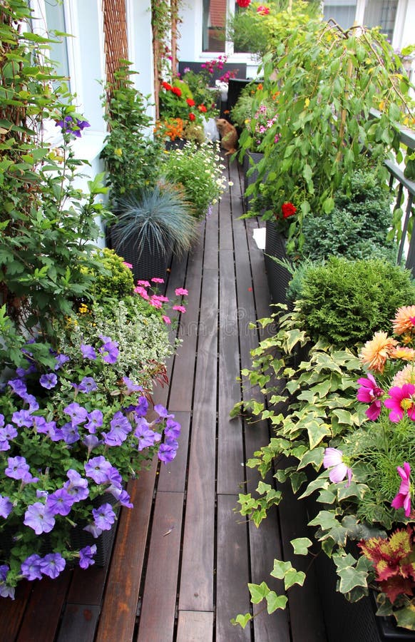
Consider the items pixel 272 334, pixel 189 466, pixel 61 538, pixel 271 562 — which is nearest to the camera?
pixel 61 538

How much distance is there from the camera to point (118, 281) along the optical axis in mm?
2564

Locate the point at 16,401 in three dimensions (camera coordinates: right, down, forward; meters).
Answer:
(-0.63, 0.27, 1.80)

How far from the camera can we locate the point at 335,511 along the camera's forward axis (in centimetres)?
146

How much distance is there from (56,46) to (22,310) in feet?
6.00

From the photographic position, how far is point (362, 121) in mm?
2980

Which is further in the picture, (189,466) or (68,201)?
(68,201)

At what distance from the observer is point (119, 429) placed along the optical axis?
5.50 feet

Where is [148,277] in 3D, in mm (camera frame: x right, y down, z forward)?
(-396, -295, 3662)

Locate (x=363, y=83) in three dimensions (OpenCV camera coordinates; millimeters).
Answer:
(815, -1243, 2844)

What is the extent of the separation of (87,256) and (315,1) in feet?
29.0

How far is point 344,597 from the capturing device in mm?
1422

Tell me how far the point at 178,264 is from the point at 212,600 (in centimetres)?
282

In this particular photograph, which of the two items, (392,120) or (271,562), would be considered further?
(392,120)

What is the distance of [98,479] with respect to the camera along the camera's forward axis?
152 cm

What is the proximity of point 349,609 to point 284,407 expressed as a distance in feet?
3.89

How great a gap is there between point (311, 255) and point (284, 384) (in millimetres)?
693

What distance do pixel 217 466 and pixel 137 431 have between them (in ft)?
1.91

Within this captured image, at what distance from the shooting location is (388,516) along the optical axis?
4.44 feet

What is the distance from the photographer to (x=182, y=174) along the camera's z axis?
4.20m

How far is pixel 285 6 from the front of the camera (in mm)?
7035

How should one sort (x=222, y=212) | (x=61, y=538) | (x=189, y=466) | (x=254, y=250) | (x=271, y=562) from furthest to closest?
1. (x=222, y=212)
2. (x=254, y=250)
3. (x=189, y=466)
4. (x=271, y=562)
5. (x=61, y=538)

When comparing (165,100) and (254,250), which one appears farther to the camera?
(165,100)
